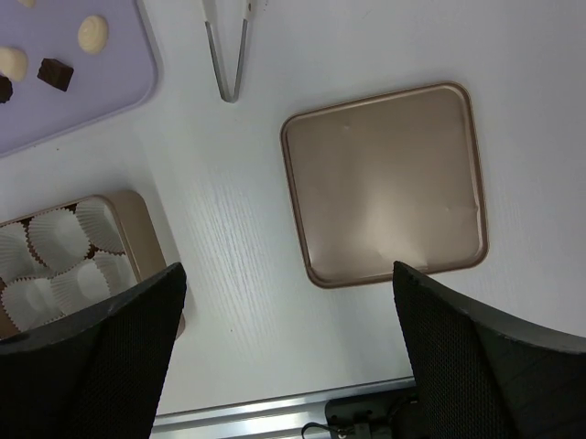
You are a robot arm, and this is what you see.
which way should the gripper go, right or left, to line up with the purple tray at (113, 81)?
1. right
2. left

2. left

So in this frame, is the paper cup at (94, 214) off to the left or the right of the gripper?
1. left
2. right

1. left

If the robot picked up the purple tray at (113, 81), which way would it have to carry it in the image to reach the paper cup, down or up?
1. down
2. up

1. down

